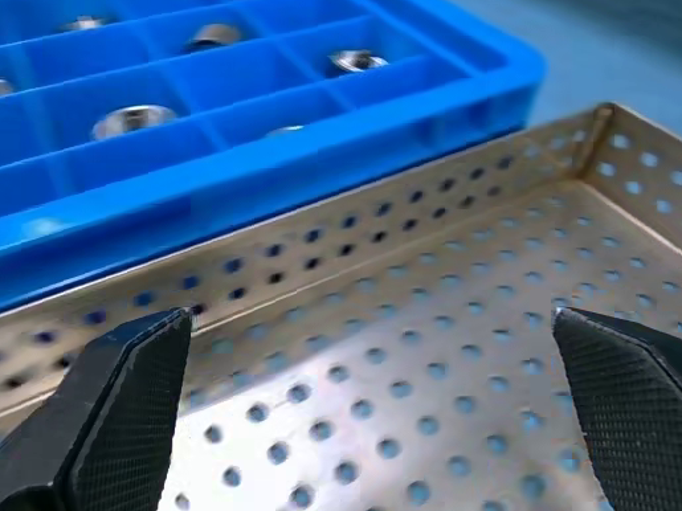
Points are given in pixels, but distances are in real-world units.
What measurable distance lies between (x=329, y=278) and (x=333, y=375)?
1.67 inches

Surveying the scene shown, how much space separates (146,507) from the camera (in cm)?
7.3

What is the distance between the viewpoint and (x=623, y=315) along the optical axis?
19.4 centimetres

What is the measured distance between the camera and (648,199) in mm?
227

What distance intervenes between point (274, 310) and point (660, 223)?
0.540 ft

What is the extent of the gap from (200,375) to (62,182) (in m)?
0.089

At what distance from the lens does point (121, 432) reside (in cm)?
6.6

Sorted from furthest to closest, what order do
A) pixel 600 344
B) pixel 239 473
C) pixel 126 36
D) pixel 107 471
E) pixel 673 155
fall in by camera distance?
pixel 126 36
pixel 673 155
pixel 239 473
pixel 600 344
pixel 107 471

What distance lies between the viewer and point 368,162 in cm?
18.4

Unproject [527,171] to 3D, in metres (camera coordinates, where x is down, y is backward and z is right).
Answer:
(-0.036, -0.230, 0.080)

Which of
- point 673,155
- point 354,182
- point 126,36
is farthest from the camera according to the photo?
point 126,36

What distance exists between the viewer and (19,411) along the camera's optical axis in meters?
0.153

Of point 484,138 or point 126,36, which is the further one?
point 126,36

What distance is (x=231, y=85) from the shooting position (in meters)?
0.254

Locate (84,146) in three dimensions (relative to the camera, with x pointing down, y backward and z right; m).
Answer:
(-0.040, -0.186, -0.094)

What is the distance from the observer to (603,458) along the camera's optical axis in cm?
8.6

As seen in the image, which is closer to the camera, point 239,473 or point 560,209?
point 239,473

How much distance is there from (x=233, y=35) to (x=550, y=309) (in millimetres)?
199

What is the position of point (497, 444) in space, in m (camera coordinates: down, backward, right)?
(0.057, -0.157, 0.047)

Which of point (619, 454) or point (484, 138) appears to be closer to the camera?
point (619, 454)

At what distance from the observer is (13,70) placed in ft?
0.802

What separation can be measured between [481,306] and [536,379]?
0.033 m
